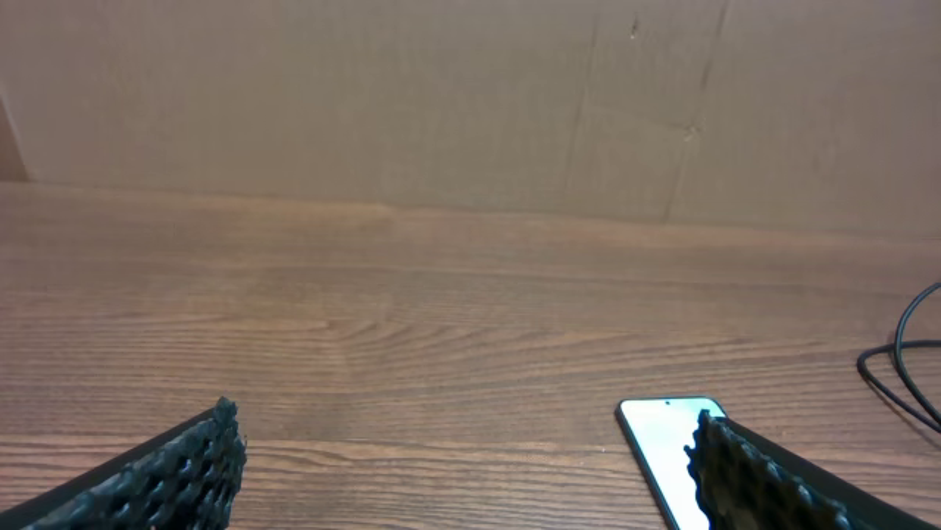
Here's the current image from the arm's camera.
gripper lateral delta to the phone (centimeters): 13 right
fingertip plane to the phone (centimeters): 17
